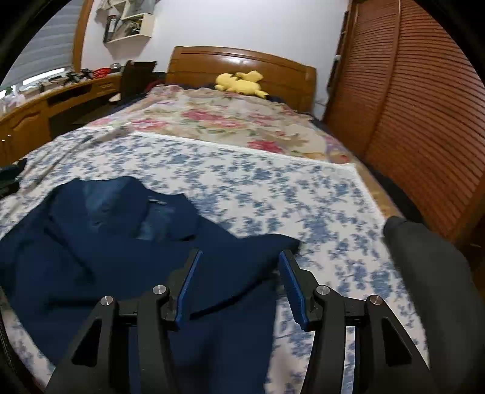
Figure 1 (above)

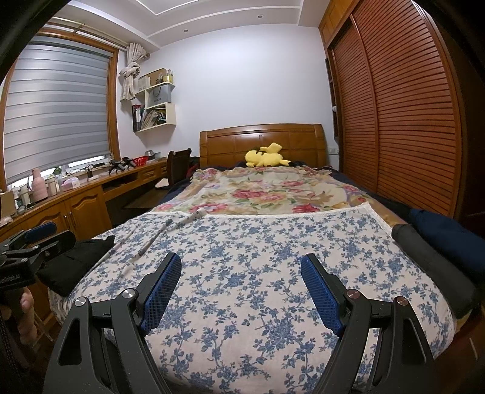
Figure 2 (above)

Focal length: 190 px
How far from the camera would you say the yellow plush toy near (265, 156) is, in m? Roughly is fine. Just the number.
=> 2.0
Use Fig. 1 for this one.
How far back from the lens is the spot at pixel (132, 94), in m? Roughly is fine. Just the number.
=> 1.0
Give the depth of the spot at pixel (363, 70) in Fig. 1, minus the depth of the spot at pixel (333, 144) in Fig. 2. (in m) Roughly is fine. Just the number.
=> -1.2
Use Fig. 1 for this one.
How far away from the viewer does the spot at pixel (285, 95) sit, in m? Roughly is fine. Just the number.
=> 1.6
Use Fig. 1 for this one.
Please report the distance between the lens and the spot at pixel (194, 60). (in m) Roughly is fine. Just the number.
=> 1.4
